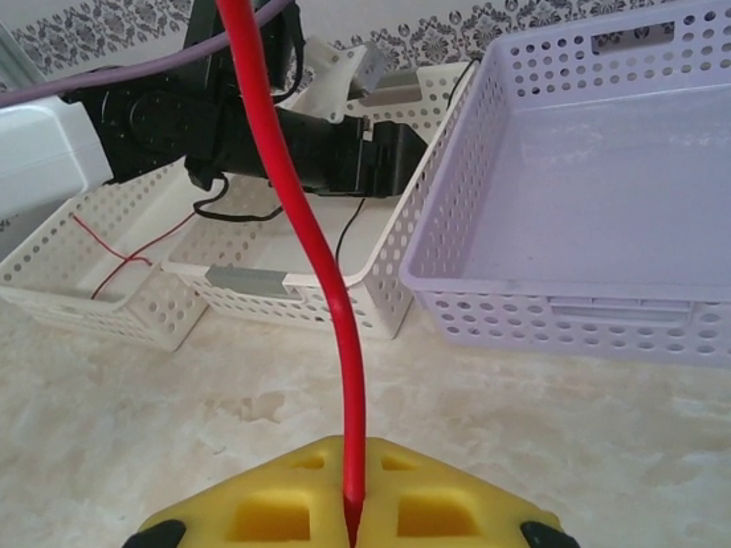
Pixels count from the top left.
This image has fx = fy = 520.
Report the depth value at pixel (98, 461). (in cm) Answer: 42.5
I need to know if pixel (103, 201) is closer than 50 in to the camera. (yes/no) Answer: Yes
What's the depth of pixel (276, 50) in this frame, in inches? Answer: 13.8
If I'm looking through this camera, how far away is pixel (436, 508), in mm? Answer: 73
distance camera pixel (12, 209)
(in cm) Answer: 27.9
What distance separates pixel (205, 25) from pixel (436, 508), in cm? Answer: 34.5
